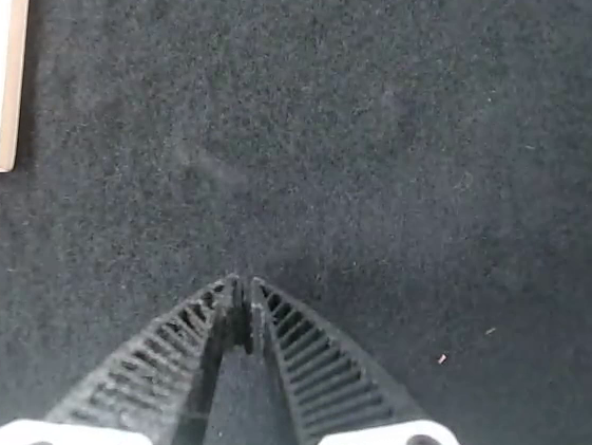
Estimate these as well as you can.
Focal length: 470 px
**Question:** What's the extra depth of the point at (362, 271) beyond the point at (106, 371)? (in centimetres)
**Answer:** 5.7 cm

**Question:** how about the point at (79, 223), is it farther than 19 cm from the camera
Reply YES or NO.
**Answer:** NO

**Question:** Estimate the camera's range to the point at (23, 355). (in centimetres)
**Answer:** 14.4 cm

